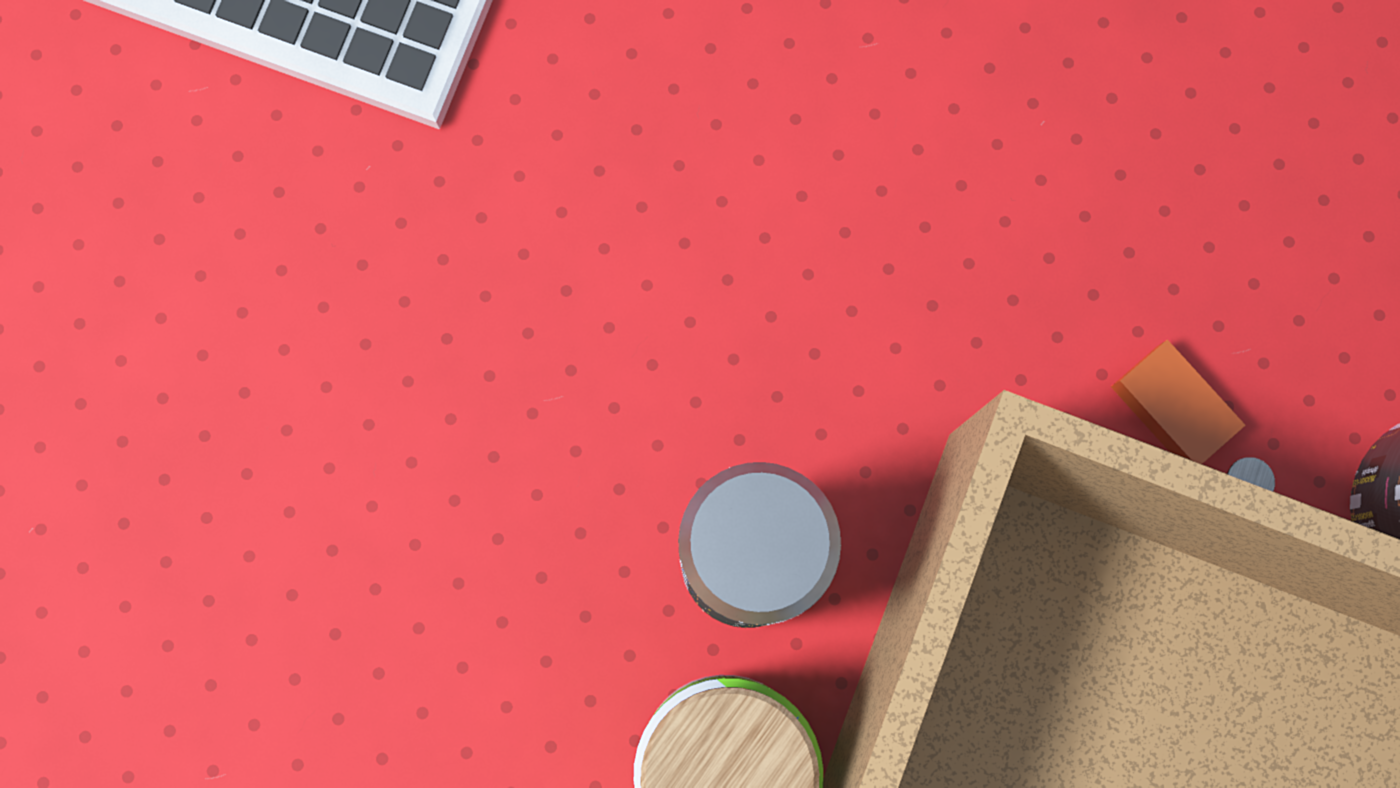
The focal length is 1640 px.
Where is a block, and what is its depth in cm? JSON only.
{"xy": [1177, 404], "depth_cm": 65.8}
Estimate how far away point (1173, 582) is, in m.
0.66
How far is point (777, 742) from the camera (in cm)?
55.4
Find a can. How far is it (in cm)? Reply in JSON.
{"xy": [758, 545], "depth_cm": 53.1}
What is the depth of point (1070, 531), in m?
0.66
